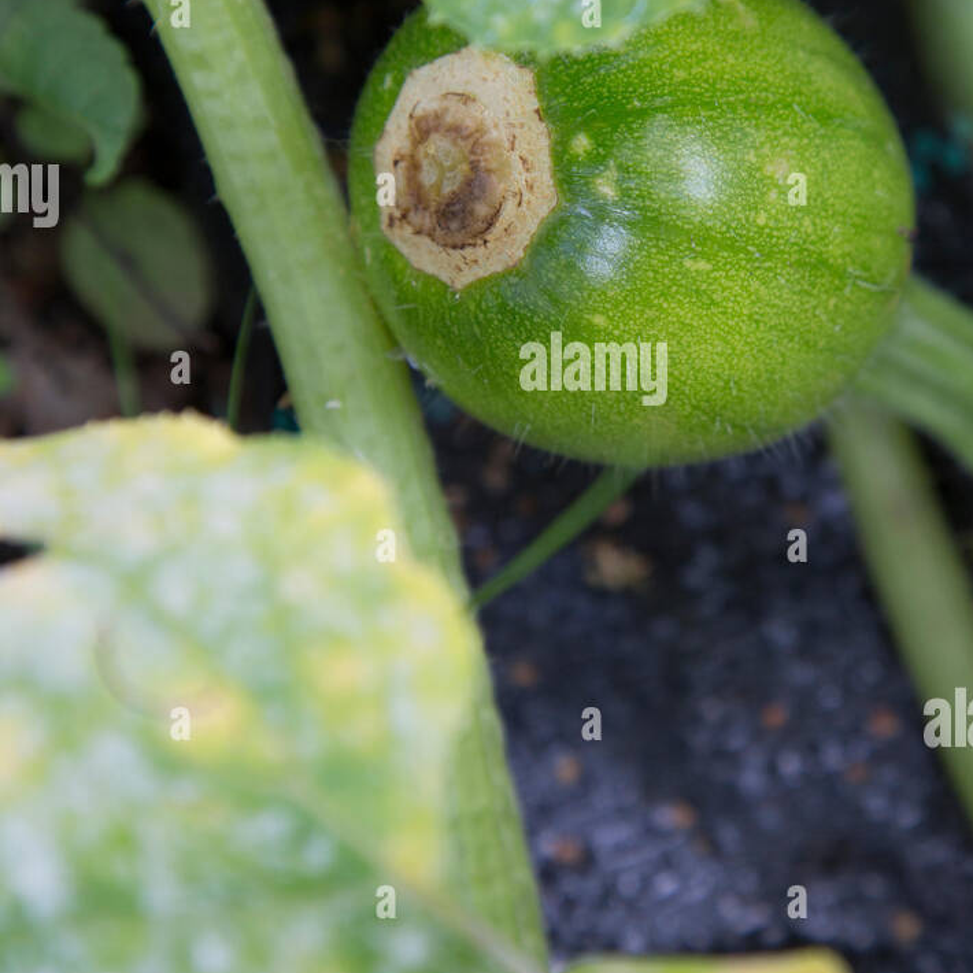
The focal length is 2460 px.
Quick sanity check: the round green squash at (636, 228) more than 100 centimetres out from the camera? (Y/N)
N
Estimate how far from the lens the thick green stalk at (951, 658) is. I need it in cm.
About 59.3 centimetres
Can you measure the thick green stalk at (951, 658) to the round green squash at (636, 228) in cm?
About 18.8 centimetres
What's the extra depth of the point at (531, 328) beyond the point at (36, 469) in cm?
About 6.5 centimetres
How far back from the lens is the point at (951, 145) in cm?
About 62.0 centimetres
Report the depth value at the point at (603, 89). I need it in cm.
About 45.2 centimetres
